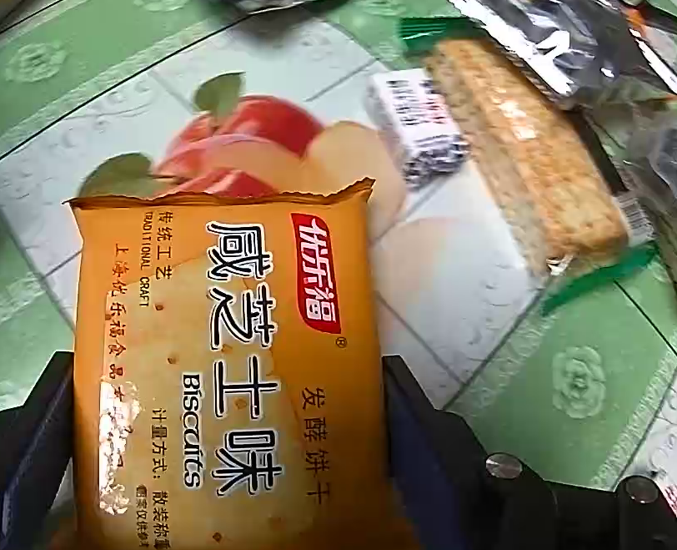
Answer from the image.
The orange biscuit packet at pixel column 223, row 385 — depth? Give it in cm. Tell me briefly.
Roughly 10.3 centimetres from the viewpoint.
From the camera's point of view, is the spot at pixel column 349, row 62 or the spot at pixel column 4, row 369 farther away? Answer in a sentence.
That would be the spot at pixel column 349, row 62.
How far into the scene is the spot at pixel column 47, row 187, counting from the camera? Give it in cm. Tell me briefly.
Somewhere near 13.3 centimetres.
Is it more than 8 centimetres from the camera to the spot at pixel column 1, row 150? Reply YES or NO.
YES
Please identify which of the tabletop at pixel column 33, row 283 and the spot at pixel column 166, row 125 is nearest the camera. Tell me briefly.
The tabletop at pixel column 33, row 283.
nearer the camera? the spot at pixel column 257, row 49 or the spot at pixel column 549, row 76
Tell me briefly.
Going with the spot at pixel column 549, row 76.
